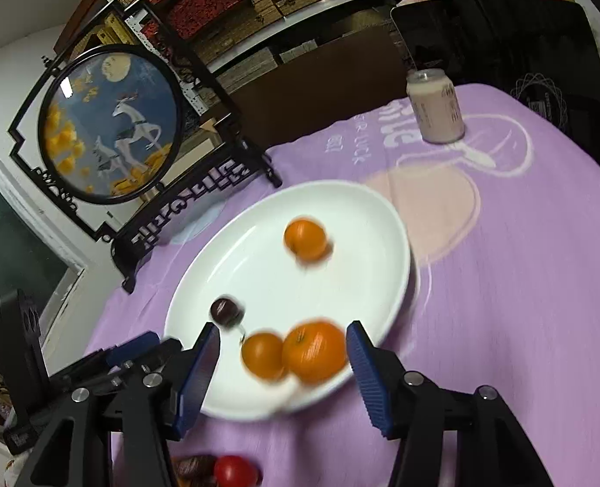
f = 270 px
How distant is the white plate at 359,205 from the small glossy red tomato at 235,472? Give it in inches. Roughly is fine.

Somewhere around 10 in.

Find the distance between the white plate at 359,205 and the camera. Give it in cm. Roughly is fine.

Somewhere near 26 cm.

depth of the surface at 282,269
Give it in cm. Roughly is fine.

That's 28 cm.

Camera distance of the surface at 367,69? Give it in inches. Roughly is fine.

Its depth is about 32 in.

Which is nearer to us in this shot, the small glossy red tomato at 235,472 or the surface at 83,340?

The small glossy red tomato at 235,472 is nearer the lens.

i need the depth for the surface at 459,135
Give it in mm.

Roughly 283 mm from the viewpoint.

